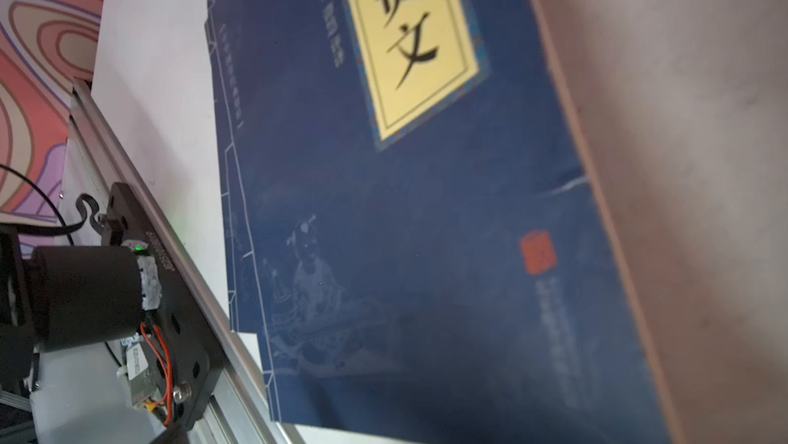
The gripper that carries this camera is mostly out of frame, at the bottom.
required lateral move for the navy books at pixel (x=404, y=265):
right
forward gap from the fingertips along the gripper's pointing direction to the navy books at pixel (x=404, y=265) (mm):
20
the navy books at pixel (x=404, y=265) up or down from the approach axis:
up
